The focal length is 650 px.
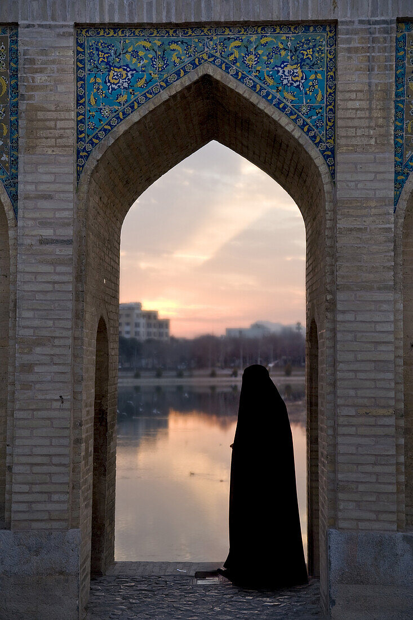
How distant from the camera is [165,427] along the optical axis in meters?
27.3

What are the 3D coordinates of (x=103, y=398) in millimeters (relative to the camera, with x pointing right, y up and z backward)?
(-891, -767, -5645)

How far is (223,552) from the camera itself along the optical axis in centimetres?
845

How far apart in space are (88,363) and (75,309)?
1.39 feet

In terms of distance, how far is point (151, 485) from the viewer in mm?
14203

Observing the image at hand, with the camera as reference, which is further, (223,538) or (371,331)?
(223,538)

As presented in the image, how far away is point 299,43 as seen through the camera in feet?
15.4

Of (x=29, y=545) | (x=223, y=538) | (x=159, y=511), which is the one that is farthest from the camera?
(x=159, y=511)

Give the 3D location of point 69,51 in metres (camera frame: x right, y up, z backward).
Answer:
(-0.98, 1.85, -4.66)

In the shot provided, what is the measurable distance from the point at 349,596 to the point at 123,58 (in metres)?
4.06

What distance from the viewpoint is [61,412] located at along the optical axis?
4.52 m

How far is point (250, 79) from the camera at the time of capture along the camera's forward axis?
4.68 metres

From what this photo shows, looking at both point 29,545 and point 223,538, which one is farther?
point 223,538

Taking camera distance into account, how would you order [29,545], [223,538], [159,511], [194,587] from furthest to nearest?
[159,511]
[223,538]
[194,587]
[29,545]

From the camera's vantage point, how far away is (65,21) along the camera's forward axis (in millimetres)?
4664

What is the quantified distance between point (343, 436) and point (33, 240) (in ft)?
8.38

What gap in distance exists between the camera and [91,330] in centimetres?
491

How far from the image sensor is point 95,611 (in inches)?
186

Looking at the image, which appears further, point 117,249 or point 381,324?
point 117,249

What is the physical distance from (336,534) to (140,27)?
3.82m

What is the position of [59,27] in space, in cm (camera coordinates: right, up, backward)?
(-105, 201, -466)

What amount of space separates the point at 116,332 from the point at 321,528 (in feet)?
8.56

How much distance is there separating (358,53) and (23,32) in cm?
237
